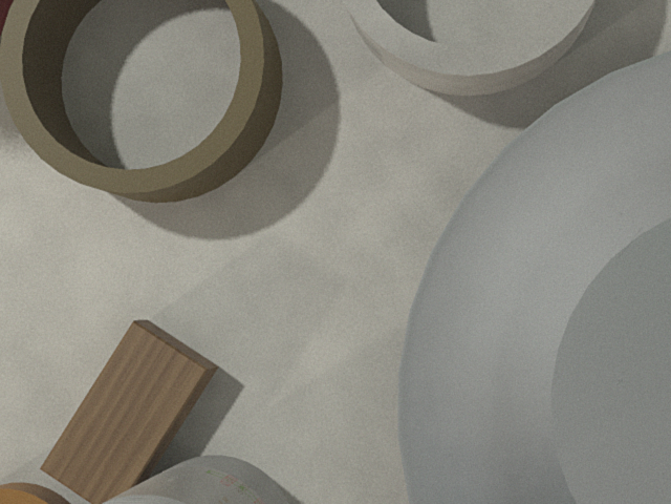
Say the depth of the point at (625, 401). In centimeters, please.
52.4 cm

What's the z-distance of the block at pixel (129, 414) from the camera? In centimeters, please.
52.2 cm

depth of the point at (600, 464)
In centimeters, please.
52.4 cm

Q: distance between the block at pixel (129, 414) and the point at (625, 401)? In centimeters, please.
17.7 cm

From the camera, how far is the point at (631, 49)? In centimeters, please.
53.2 cm

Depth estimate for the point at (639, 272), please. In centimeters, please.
52.5 cm

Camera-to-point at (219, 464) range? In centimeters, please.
51.5 cm

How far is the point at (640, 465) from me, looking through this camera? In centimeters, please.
52.3 cm

